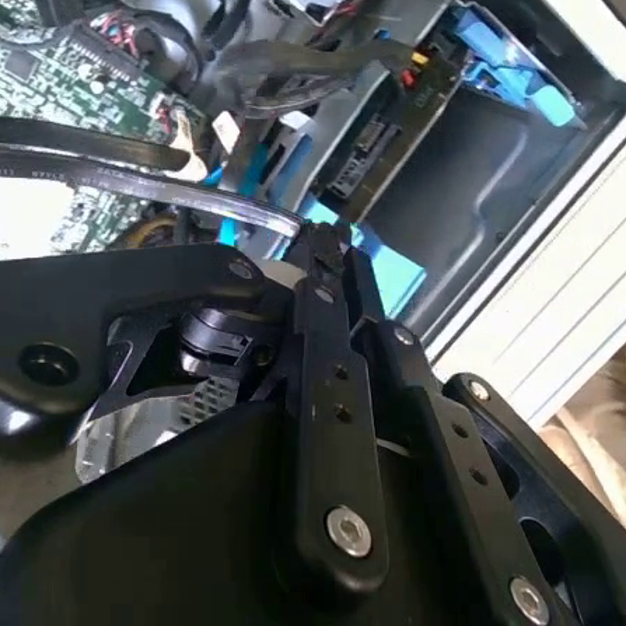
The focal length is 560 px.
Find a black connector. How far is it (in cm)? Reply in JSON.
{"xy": [62, 6], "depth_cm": 23.1}
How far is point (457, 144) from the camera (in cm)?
25.0
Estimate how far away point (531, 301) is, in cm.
41.9
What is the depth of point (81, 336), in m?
0.07
